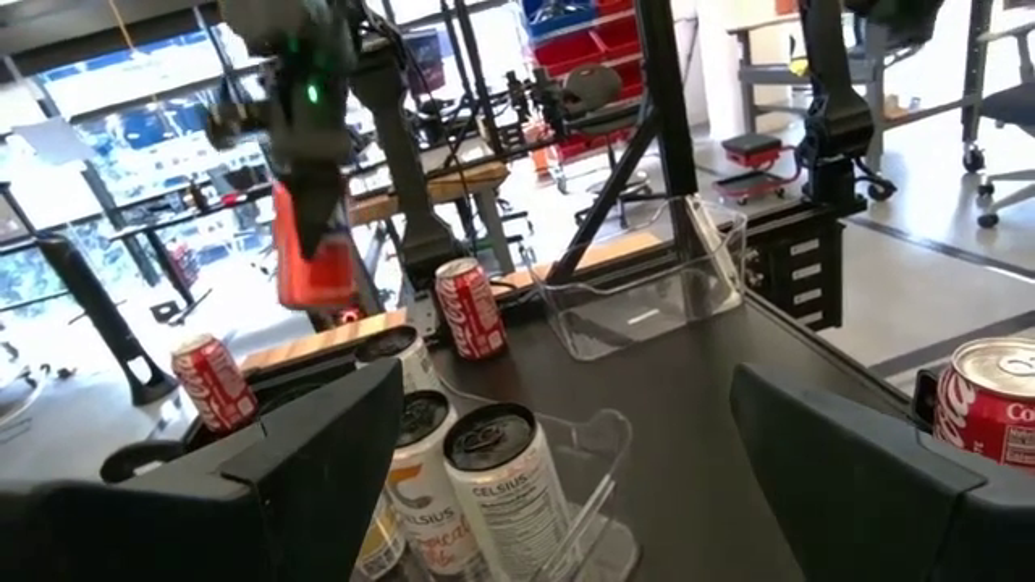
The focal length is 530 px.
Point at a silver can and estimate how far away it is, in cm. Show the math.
Pixel: (502, 469)
Opposite edges: (464, 510), (556, 472)
Apparent size = √((556 − 464)² + (510 − 472)²) = 100 px
Physical size ≈ 5.3 cm
Depth = focal length × physical size ÷ apparent size = 530 × 5.3 ÷ 100 = 28.1 cm
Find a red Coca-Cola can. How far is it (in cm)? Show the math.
Pixel: (464, 298)
Opposite edges: (452, 260), (487, 356)
Apparent size = √((487 − 452)² + (356 − 260)²) = 102 px
Physical size ≈ 13.5 cm
Depth = focal length × physical size ÷ apparent size = 530 × 13.5 ÷ 102 = 70.1 cm
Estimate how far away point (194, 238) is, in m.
4.182
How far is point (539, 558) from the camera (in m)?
0.288
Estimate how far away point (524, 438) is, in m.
0.278
